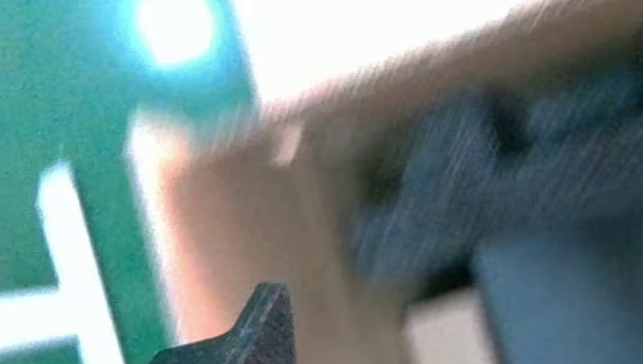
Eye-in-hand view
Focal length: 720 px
The spot at (475, 165) appears at a camera distance of 366 millimeters.
From where the picture was taken, the spot at (586, 190) is about 340 millimeters away.
The extra depth of the spot at (615, 223) over the spot at (577, 185) is 69 millimeters.
From the viewpoint of this photo, the spot at (620, 221) is 410 millimeters away.
The actual distance between the spot at (577, 185) and the spot at (609, 305) is close to 116 millimeters.
